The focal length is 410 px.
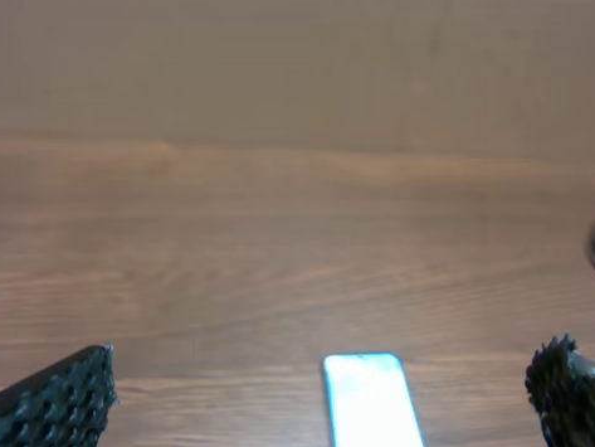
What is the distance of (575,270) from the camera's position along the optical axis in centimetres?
53.0

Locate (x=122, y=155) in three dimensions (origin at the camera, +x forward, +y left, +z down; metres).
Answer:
(0.587, 0.248, -0.096)

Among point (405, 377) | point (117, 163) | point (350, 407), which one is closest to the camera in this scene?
point (350, 407)

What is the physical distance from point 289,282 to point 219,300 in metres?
0.080

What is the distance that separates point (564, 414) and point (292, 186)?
1.693 feet

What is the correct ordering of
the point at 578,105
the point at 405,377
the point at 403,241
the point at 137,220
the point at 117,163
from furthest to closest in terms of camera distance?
1. the point at 578,105
2. the point at 117,163
3. the point at 403,241
4. the point at 137,220
5. the point at 405,377

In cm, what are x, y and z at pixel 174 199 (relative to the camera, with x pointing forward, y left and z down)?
(53.5, 15.9, -3.1)

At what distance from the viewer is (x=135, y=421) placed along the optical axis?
337 millimetres

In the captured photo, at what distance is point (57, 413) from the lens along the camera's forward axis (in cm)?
7.8

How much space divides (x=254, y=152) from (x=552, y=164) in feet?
1.769

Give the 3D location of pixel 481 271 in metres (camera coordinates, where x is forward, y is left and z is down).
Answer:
(0.509, -0.233, 0.061)

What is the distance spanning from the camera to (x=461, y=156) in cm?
70.3

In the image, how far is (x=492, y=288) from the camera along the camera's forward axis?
489 mm

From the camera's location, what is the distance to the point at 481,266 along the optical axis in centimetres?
51.5

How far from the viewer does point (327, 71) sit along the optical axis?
1.936ft

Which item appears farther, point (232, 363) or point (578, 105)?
point (578, 105)

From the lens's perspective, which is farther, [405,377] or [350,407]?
[405,377]

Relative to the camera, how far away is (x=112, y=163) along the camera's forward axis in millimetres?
572

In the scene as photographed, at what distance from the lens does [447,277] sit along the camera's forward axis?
0.495 meters

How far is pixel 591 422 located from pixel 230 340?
35.5 cm

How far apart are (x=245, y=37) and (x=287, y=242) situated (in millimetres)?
281

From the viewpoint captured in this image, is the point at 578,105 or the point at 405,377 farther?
the point at 578,105

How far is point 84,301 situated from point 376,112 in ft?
1.574
